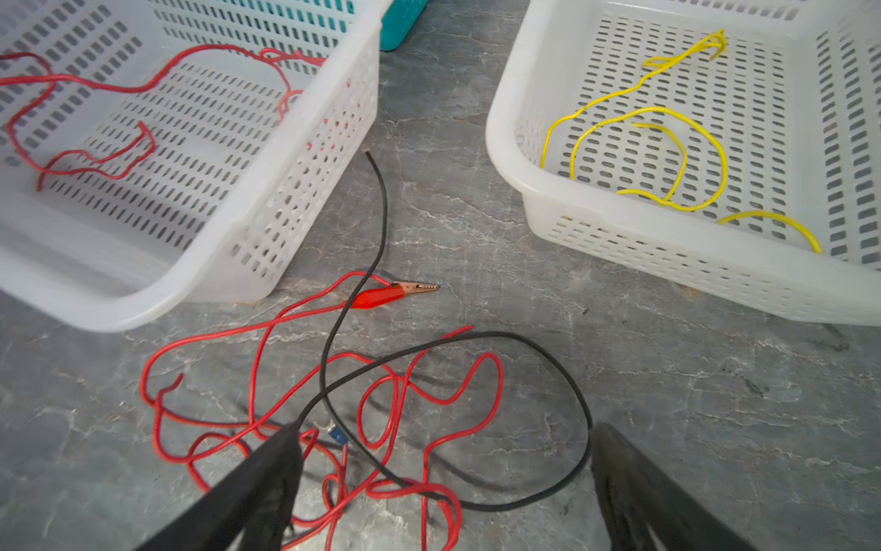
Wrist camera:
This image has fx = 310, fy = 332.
the alligator clip at pixel (374, 297) axial distance ahead of gripper (centimeters): 12.1
the alligator clip at pixel (374, 297) left-right offset from the gripper axis (centimeters; use signs: + is left): +4.7
